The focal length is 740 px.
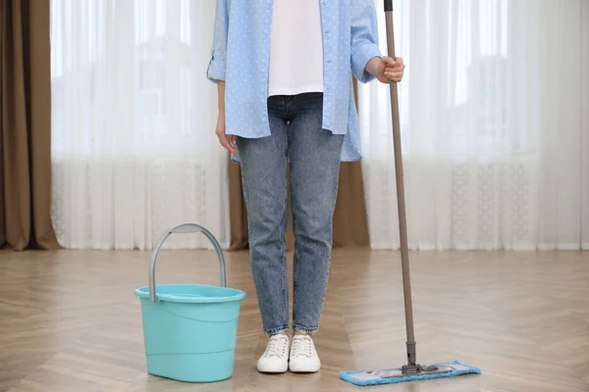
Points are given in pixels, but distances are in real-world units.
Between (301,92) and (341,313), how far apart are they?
3.68 ft

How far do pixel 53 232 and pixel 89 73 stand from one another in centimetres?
120

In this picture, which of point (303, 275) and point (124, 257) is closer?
point (303, 275)

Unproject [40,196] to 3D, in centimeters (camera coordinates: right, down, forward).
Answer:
(-185, 0, 544)

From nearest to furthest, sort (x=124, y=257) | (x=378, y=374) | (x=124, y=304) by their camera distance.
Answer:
1. (x=378, y=374)
2. (x=124, y=304)
3. (x=124, y=257)

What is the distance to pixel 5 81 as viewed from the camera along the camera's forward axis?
541 cm

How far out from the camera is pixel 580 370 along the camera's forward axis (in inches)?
75.1

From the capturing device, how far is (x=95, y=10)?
5.46m

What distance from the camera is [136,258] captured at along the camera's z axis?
4820 mm

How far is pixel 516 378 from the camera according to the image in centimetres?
183

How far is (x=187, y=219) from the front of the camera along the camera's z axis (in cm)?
546

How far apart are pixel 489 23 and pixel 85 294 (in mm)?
3580

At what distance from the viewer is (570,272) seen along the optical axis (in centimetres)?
399

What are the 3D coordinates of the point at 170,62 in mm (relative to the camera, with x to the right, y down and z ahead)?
(-905, -977, 5430)

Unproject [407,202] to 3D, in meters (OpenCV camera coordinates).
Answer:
(0.82, 0.05, 5.38)

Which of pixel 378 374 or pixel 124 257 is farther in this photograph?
pixel 124 257

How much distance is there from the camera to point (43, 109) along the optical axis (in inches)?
214

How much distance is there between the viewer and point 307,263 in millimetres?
1983

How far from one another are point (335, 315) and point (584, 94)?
3.56 m

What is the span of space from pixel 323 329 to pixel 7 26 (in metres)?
4.06

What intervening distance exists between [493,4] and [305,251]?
3.97 meters

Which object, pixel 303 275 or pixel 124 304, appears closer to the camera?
pixel 303 275

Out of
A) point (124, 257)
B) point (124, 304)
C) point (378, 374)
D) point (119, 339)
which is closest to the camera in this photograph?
point (378, 374)
